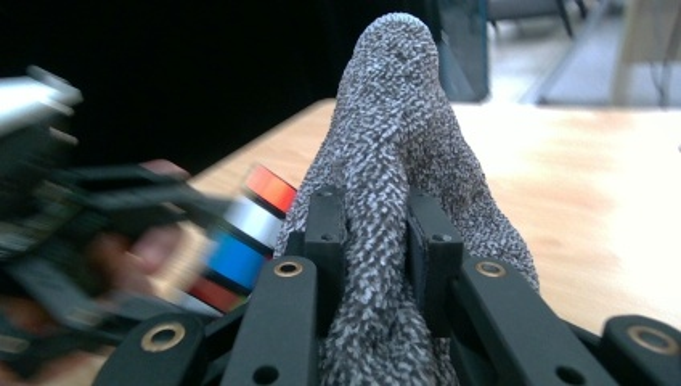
camera-to-pixel (481,234) distance ... 5.1in
depth of pixel (452,50) ... 72.1in
pixel (440,230) distance to camera ... 3.1in
depth margin pixel (538,57) over pixel (604,306) ... 88.2in
pixel (517,351) depth ... 2.1in
measured depth of pixel (304,36) ... 52.2in
